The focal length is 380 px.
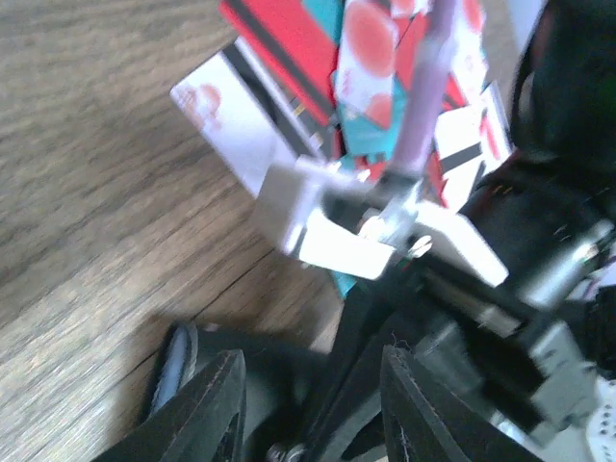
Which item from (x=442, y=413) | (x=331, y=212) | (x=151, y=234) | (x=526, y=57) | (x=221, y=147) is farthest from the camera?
(x=221, y=147)

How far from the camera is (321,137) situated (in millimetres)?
229

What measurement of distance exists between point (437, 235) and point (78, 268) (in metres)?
0.128

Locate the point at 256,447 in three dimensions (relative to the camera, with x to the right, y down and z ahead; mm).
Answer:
(-24, 93, 163)

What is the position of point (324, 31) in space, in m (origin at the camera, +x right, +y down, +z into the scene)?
(0.008, -0.129, 0.238)

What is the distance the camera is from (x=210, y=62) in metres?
0.181

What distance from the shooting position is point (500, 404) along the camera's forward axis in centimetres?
14.1

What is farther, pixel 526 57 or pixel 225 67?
pixel 225 67

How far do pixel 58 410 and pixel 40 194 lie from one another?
0.250 feet

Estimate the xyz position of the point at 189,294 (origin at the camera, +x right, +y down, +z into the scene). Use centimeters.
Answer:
(-5.4, 2.6, 16.7)

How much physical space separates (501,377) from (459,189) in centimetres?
25.4

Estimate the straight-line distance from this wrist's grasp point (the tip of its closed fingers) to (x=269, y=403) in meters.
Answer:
0.086

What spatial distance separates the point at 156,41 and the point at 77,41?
3.2cm

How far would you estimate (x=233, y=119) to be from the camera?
18.8 cm

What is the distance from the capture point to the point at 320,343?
8.64 inches

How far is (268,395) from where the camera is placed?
0.552 feet

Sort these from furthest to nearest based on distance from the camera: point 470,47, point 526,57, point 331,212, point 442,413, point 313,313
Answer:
point 470,47, point 313,313, point 526,57, point 331,212, point 442,413

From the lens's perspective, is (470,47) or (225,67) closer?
(225,67)

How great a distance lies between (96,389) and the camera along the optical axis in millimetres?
139

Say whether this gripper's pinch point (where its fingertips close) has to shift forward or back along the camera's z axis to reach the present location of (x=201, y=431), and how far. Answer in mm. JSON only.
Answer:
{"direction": "back", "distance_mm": 35}

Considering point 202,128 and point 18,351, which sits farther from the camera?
point 202,128

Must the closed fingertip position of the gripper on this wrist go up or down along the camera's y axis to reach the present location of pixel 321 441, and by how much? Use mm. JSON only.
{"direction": "down", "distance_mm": 46}

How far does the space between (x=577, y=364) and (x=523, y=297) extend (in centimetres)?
2.6

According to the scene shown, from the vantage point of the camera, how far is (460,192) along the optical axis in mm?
355

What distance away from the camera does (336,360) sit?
157 millimetres

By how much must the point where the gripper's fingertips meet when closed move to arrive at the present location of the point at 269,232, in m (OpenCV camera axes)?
(-0.014, -0.035, 0.021)

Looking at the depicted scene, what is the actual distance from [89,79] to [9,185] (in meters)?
0.050
